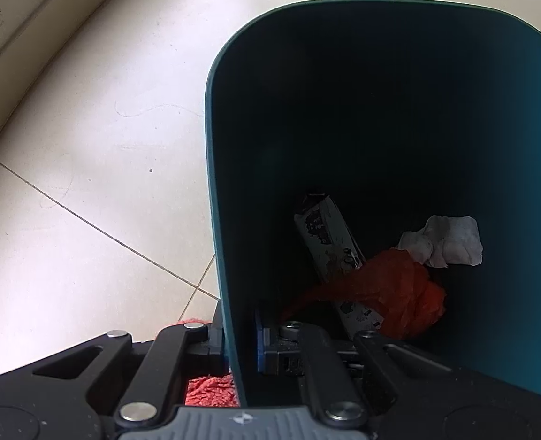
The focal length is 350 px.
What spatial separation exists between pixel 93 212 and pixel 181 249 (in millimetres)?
135

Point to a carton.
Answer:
(332, 250)

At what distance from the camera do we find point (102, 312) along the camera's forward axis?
0.378m

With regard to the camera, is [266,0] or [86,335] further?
[266,0]

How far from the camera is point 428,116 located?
232 mm

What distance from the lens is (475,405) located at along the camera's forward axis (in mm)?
58

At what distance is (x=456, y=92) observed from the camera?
20.6 cm

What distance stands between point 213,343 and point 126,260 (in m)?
0.332

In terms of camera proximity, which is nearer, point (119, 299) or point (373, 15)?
point (373, 15)

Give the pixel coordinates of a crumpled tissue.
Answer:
[447,239]

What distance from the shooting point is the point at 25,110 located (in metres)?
0.479

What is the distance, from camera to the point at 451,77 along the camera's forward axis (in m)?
0.196

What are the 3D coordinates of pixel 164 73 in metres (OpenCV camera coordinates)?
(-0.156, -0.224, 0.482)

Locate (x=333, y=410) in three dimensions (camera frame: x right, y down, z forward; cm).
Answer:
(1.3, 3.7, 6.1)

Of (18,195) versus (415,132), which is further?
(18,195)

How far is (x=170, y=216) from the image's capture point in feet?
1.354

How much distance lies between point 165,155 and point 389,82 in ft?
1.036

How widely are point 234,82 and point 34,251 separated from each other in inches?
16.06

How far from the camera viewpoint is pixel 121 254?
1.310ft
